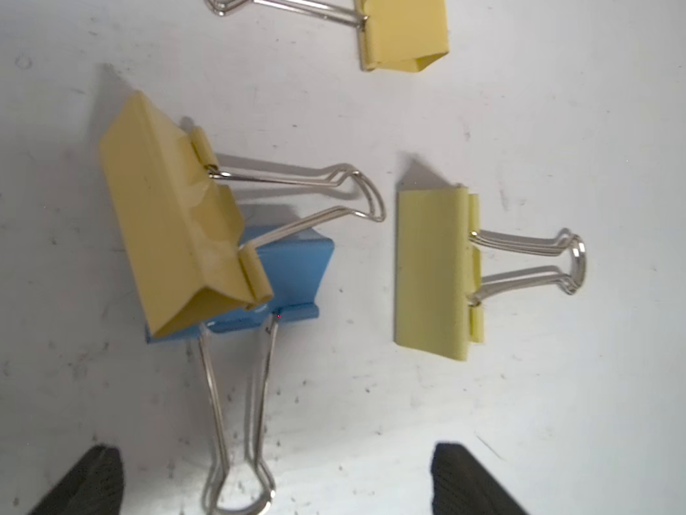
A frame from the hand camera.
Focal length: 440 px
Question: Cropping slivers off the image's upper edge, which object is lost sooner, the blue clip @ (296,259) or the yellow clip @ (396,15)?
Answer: The yellow clip.

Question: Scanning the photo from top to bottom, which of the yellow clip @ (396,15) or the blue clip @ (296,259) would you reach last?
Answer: The blue clip.

